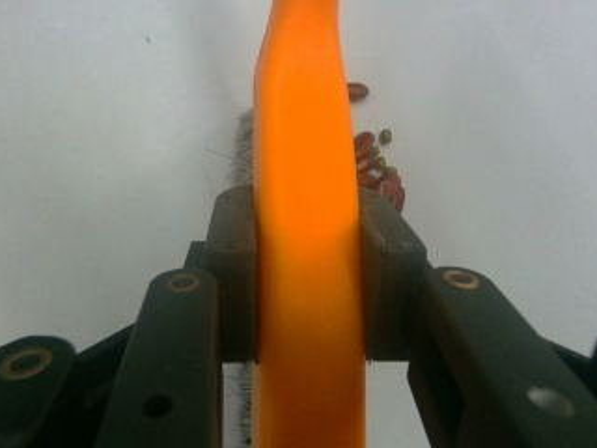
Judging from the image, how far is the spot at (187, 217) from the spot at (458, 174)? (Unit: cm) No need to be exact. around 11 cm
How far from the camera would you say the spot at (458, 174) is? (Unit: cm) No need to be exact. around 17 cm
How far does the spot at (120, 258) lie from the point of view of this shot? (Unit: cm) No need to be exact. around 15 cm
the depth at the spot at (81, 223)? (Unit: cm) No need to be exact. around 15 cm
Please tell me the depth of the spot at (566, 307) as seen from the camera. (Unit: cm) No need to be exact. around 16 cm
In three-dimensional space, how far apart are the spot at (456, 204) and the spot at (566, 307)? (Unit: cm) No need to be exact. around 6 cm
